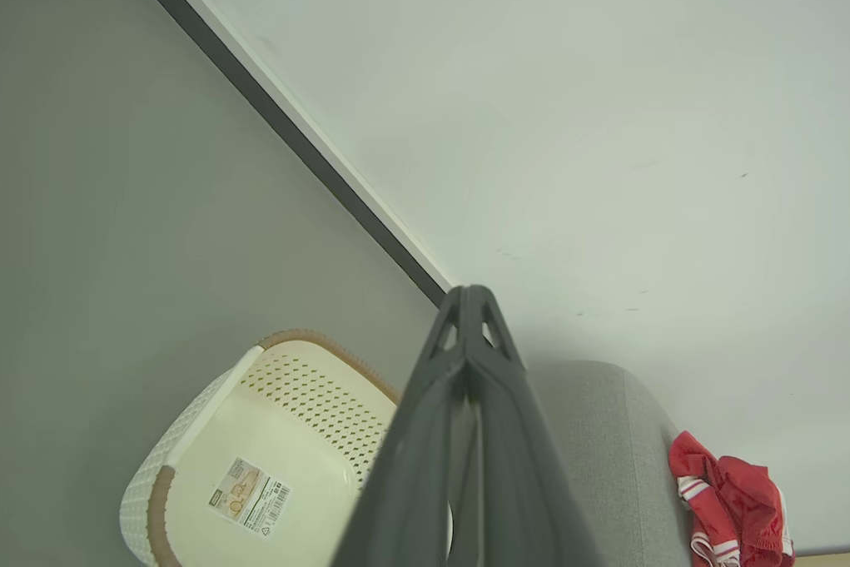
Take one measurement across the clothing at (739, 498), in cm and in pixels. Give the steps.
Physical size: about 10.8 cm
Opposite edges: (692, 510), (778, 489)
Size in the image = sqrt((778 - 692)^2 + (510 - 489)^2) = 89 px
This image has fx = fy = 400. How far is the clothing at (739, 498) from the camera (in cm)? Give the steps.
Distance from the camera = focal length * physical size / size in the image = 400 * 10.8 / 89 = 48.5 cm
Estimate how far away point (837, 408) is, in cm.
82.6
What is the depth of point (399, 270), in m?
0.78
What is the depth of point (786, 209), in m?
0.59
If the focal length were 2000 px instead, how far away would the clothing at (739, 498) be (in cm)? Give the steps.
Distance from the camera = focal length * physical size / size in the image = 2000 * 10.8 / 89 = 242.7 cm
